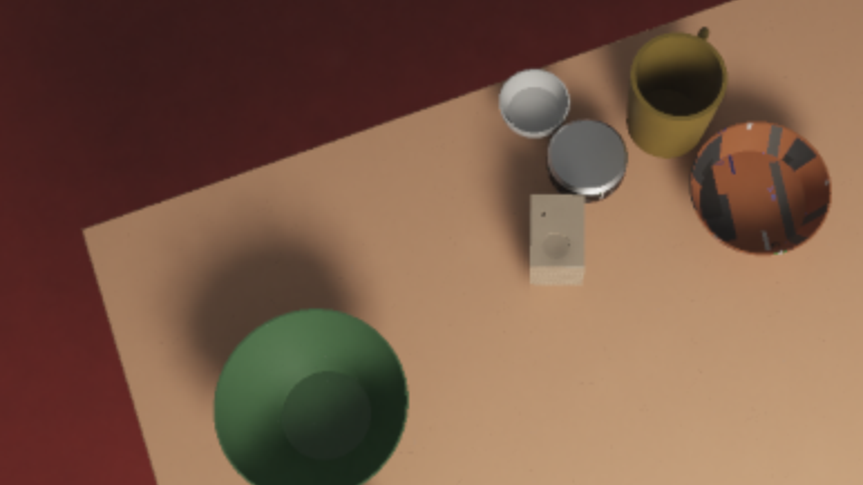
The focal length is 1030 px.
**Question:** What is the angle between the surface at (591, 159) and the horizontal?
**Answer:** roughly 0°

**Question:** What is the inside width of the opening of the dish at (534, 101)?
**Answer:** roughly 7.2 cm

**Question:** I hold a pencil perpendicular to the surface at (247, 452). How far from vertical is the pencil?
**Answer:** roughly 62°

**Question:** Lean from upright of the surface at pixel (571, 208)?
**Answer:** roughly 90°

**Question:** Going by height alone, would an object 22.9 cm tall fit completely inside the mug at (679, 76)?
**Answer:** no

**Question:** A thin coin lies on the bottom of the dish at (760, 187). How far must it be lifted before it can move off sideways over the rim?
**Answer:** roughly 3.9 cm

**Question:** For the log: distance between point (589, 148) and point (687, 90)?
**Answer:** roughly 13.5 cm

